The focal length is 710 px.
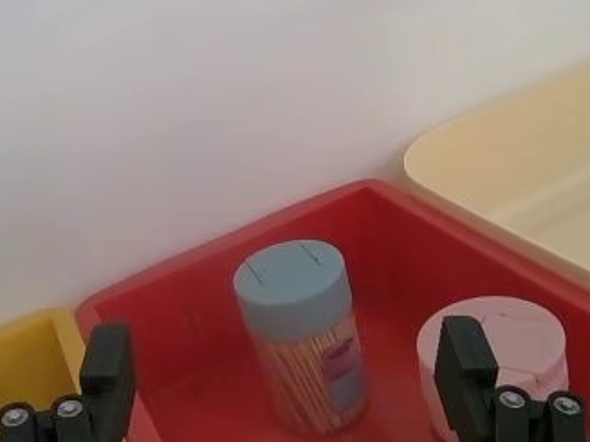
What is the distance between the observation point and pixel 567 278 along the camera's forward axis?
29.4 cm

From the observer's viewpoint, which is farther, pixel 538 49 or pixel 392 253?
pixel 538 49

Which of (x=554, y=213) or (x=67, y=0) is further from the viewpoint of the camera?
(x=554, y=213)

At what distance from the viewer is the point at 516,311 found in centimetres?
26.2

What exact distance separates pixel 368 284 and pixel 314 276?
0.115 m

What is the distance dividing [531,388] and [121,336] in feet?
0.453

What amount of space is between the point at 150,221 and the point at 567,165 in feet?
0.970

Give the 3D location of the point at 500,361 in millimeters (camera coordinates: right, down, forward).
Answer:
(70, 48, 240)

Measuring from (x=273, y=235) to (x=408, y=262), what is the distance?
7.5cm

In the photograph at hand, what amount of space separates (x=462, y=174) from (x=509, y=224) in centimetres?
5.4

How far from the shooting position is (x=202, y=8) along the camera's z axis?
35.3cm

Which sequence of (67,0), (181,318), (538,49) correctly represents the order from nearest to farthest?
(67,0)
(181,318)
(538,49)

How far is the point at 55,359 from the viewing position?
0.349 meters

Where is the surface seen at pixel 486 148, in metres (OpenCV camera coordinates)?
(0.121, -0.045, 0.461)

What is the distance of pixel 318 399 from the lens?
0.325 metres

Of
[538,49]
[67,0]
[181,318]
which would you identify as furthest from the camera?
[538,49]

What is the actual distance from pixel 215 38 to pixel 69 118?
0.272 feet

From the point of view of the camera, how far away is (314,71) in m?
0.394

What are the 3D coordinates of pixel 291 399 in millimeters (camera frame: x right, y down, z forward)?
(-2, 84, 328)

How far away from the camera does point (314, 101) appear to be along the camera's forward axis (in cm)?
39.8

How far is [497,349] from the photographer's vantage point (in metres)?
0.246

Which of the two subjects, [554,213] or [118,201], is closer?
[118,201]

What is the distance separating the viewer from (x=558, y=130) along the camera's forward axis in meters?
0.489
